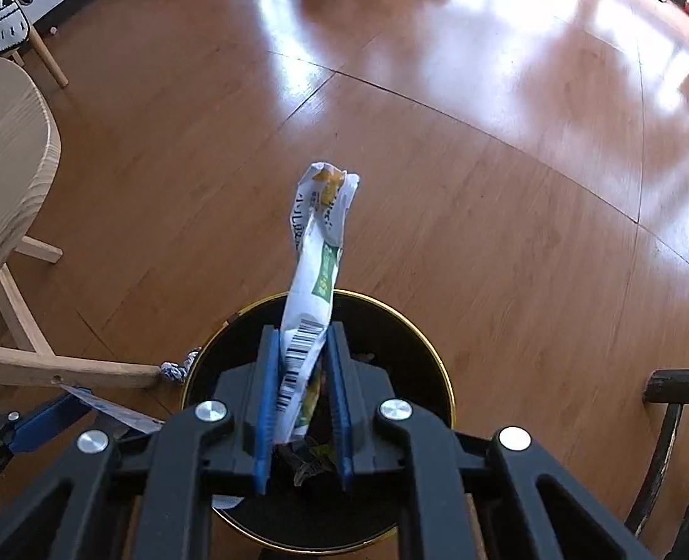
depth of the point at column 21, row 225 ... 18.7 centimeters
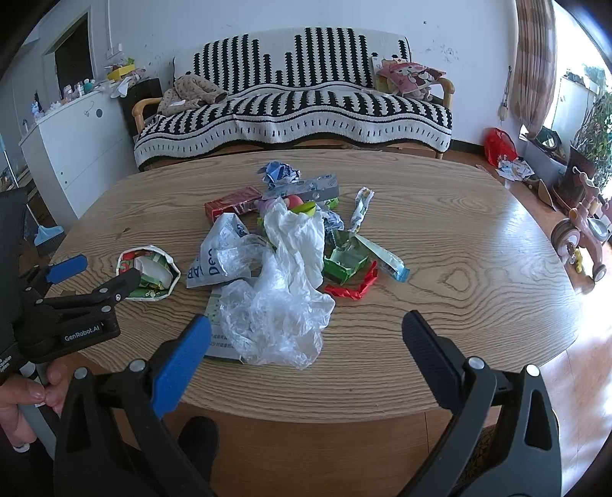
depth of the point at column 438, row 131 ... 89.4 centimeters
